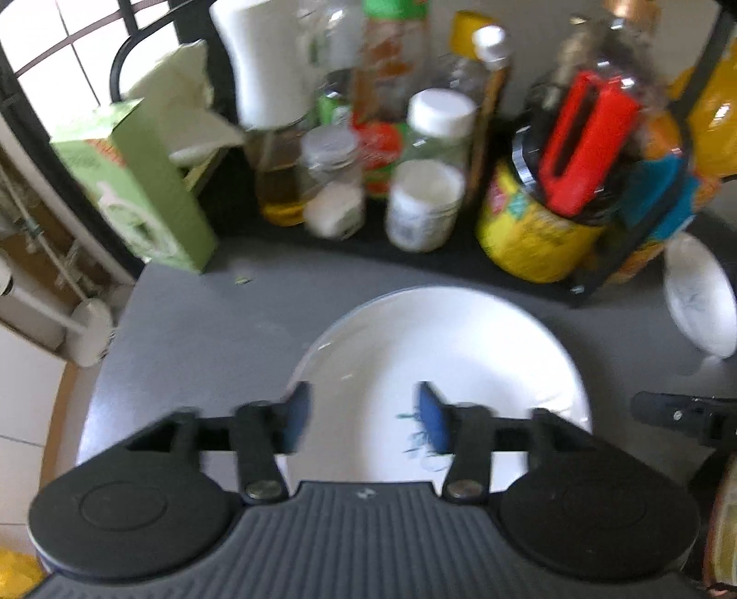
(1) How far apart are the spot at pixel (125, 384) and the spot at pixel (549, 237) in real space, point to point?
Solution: 0.380 metres
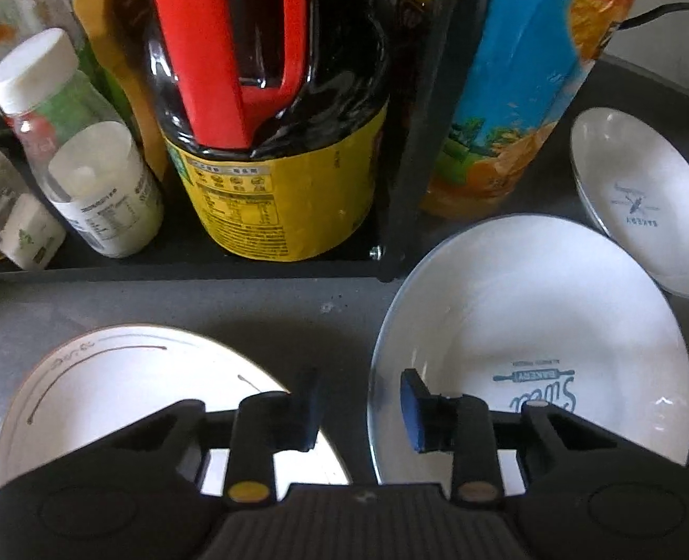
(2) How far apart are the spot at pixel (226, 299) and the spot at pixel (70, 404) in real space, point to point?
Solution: 0.115 metres
